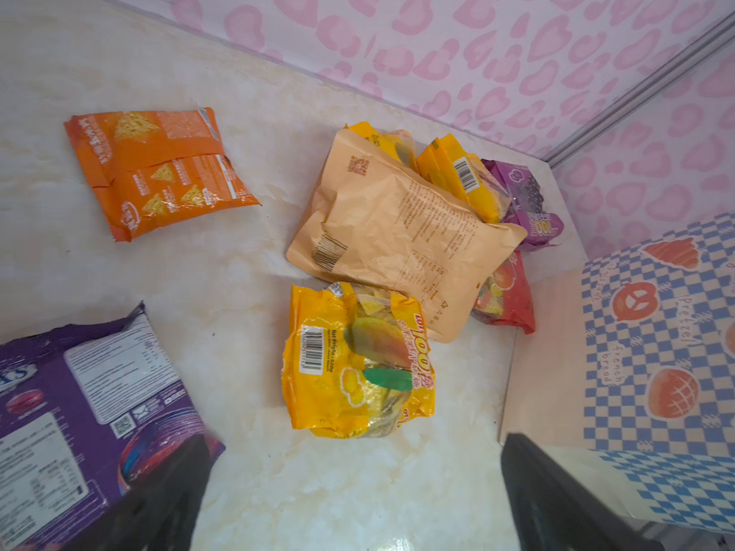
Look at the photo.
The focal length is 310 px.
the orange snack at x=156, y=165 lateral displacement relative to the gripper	19 centimeters to the left.
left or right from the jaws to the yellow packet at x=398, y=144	Right.
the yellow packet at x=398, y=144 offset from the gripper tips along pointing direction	37 centimeters.
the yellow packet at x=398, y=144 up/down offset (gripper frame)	5 centimeters up.
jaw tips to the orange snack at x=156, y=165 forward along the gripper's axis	25 centimeters.
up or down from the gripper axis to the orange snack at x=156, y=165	Up.
